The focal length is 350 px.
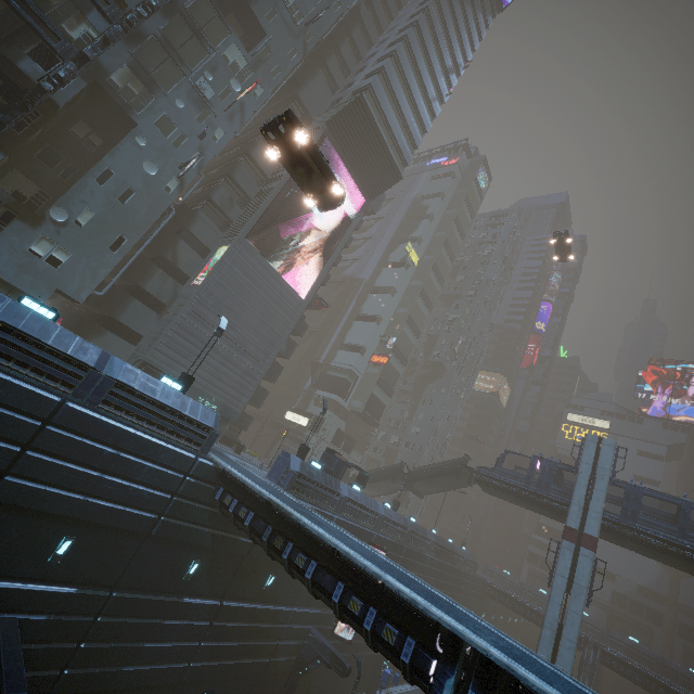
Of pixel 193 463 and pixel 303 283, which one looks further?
pixel 303 283

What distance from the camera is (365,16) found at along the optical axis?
1575 inches

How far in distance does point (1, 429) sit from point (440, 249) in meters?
63.3

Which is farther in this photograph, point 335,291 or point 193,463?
point 335,291

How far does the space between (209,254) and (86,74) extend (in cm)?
1302

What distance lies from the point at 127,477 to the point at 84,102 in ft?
87.1

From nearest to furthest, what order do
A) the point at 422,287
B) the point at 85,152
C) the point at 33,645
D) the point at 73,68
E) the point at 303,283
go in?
the point at 33,645, the point at 73,68, the point at 85,152, the point at 303,283, the point at 422,287

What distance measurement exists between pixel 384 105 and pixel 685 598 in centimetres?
9822

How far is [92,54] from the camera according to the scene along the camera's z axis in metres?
20.0

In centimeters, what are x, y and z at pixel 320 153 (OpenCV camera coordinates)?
(-113, -821, 1472)

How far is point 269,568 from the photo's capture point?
67.8ft

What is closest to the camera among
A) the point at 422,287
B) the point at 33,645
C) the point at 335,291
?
the point at 33,645

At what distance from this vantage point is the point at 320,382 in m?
56.3

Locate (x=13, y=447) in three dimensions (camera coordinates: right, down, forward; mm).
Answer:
(-11201, 3369, 11656)

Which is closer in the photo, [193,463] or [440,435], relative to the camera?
[193,463]

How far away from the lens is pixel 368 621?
10.3 m

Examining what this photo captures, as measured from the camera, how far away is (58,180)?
2450 centimetres

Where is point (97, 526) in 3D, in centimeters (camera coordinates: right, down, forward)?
(-998, 717, 1386)

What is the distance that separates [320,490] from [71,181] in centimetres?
2826

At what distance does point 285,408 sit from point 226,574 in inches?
1506

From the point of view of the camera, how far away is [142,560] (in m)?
15.3

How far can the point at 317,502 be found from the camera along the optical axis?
24.5 meters

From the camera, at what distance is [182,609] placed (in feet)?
54.8
